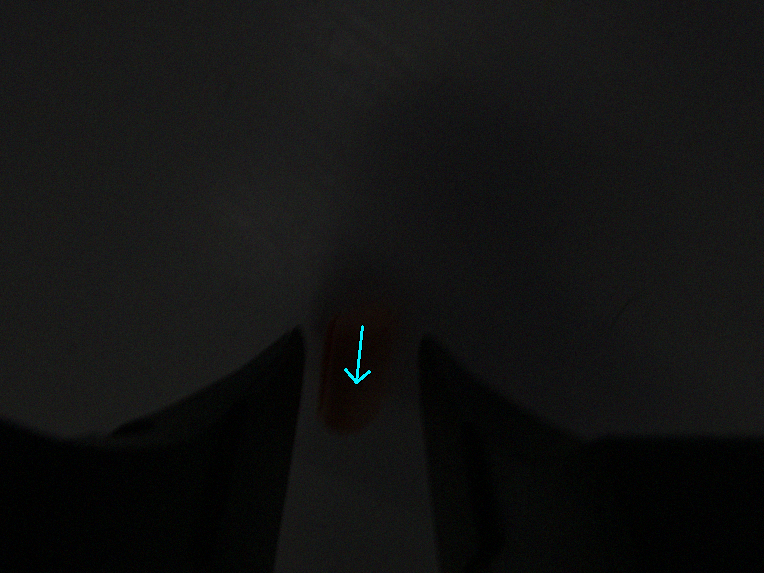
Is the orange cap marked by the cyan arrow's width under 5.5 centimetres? Yep
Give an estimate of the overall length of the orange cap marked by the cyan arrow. Approximately 4.4 centimetres
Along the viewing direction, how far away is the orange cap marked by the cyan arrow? Approximately 14.8 centimetres
